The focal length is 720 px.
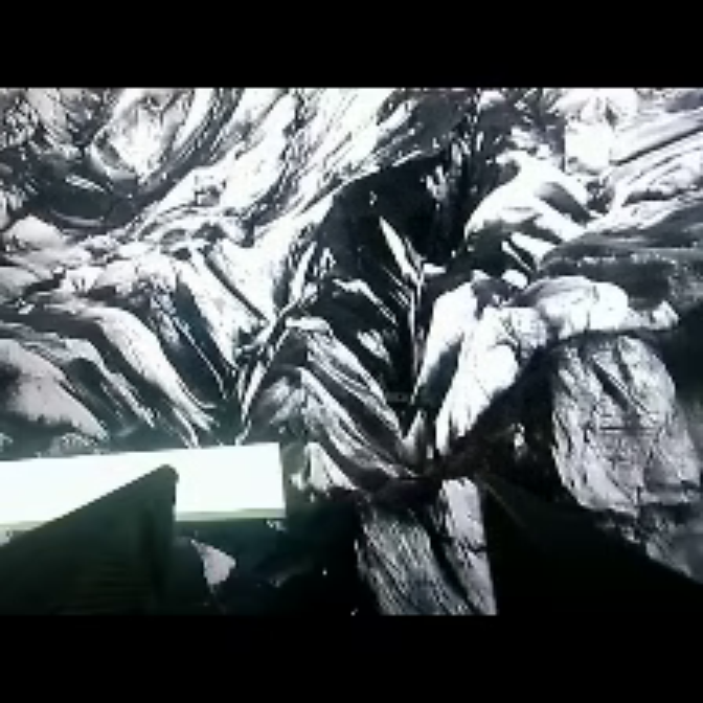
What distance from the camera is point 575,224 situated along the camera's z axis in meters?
0.334

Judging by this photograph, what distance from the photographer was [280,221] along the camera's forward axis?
14.05 inches

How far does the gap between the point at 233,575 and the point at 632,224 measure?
0.849 feet

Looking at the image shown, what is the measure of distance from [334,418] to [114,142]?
17.9cm

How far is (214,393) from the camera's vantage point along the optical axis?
1.209ft

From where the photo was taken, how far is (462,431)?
0.350 metres

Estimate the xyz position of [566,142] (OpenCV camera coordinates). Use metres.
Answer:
(0.119, -0.114, 0.332)

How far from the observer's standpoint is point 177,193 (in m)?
0.364

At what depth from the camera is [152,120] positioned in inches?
14.26

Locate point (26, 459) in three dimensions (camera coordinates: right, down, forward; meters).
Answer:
(-0.150, 0.037, 0.385)

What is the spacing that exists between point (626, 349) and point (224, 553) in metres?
0.221

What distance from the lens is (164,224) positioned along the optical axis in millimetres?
366

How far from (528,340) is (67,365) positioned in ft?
0.767

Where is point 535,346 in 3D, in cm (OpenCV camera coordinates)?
(10.8, -2.1, 34.1)

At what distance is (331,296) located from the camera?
1.166 feet

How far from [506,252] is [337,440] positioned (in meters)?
0.122

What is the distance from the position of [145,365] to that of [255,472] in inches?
3.12

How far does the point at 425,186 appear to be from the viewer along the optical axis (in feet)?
1.127
